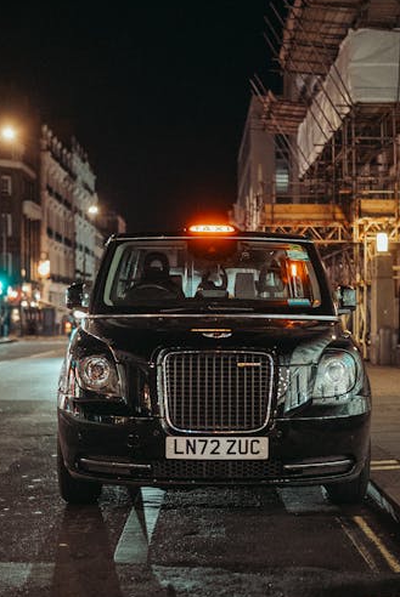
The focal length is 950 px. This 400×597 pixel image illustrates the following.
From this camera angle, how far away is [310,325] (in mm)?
6431

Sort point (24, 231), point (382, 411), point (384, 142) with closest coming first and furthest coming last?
point (382, 411), point (384, 142), point (24, 231)

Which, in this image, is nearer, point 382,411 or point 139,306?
point 139,306

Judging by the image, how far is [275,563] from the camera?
16.9ft

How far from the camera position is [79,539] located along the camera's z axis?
225 inches

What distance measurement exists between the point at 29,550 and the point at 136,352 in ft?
4.38

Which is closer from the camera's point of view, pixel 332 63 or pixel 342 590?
pixel 342 590

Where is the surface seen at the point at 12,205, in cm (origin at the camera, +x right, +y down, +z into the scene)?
(-1387, -687, 7145)

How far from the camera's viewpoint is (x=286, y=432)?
576 cm

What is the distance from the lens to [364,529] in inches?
236

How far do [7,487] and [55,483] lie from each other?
386mm

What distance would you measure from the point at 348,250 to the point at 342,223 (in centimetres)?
336

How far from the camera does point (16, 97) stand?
3133 inches

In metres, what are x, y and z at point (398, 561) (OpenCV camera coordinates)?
(1.10, 1.46, 5.21)

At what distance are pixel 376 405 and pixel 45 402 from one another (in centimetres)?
499

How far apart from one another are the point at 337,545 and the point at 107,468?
4.82 ft

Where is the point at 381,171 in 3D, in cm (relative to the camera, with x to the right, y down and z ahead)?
(617, -432, 3265)

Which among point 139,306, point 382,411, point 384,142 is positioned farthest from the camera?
point 384,142

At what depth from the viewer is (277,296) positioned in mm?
7316

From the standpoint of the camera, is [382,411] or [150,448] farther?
[382,411]

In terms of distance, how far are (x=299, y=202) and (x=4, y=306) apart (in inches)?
1187

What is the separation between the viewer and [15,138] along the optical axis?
240 feet

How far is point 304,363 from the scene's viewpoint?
19.3 ft
